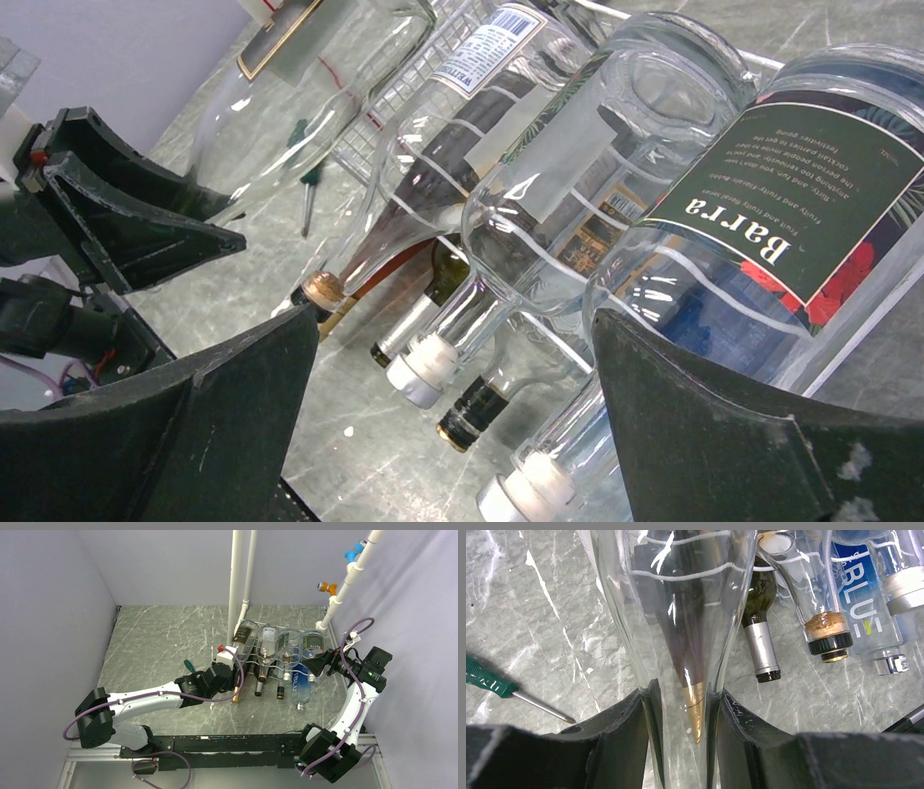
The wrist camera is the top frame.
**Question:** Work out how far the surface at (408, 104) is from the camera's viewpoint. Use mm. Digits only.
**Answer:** 301

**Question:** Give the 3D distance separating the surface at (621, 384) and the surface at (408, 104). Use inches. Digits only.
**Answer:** 9.4

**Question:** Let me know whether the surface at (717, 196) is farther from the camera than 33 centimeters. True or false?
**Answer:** False.

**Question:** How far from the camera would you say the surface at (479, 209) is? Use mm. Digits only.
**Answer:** 258

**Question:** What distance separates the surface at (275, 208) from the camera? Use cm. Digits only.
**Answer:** 61.1

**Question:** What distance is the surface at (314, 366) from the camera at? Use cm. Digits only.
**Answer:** 48.1

